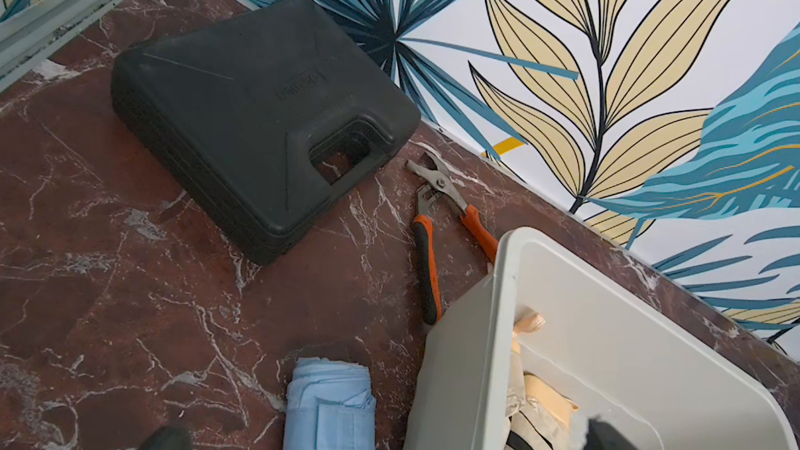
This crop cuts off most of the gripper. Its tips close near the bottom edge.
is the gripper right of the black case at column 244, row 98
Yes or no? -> Yes
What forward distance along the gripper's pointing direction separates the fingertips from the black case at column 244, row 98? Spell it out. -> Thirty centimetres
